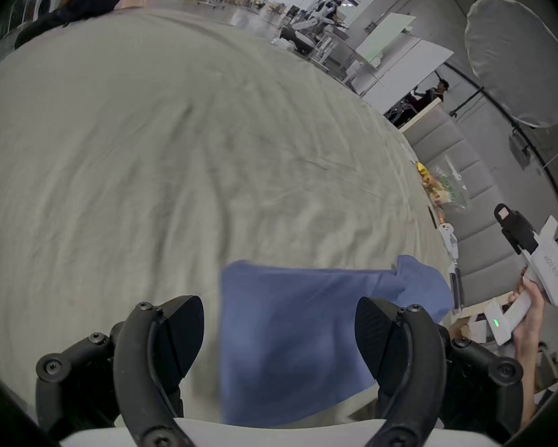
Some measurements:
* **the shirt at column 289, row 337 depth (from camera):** 16.1 centimetres
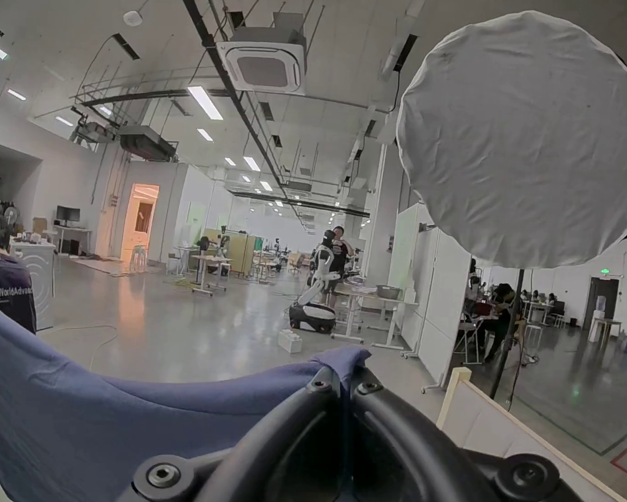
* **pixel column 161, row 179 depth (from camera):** 623.6 centimetres
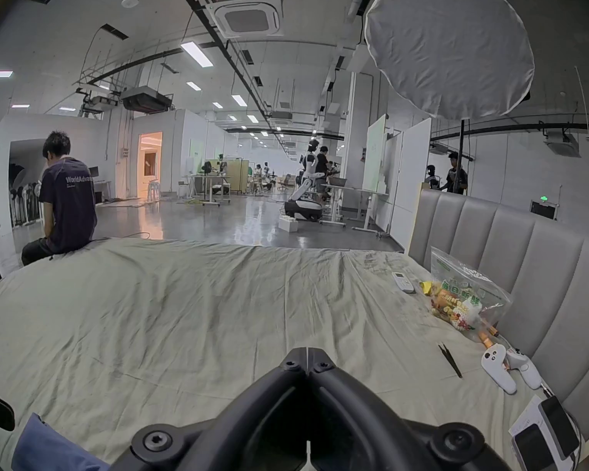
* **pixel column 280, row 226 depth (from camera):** 342.9 centimetres
